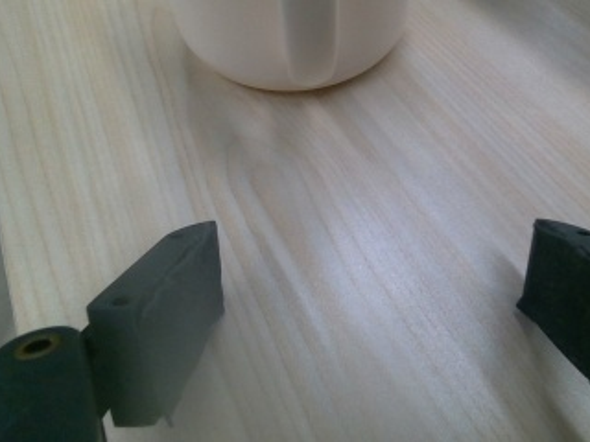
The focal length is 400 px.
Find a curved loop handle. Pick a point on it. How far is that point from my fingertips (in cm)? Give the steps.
Where the fingertips would meet: pixel (370, 244), depth ≈ 11.2 cm
Curved loop handle: pixel (316, 61), depth ≈ 9.3 cm
Ahead = object depth - fingertip depth = 9.3 - 11.2 = -1.9 cm
Right of the fingertips ≈ -1.4 cm
Down from the fingertips ≈ -4.4 cm
Distance = √(ahead² + right² + down²) = √((-1.9)² + (-1.4)² + (-4.4)²) = 5.0 cm
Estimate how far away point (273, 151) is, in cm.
12.6
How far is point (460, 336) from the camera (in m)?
0.10
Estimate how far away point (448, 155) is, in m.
0.12
